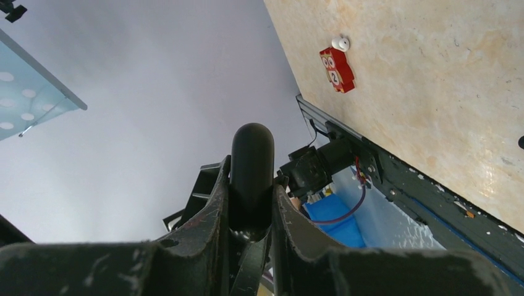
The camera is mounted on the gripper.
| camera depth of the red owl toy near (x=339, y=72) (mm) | 397 |
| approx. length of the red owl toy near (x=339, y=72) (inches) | 2.9 |
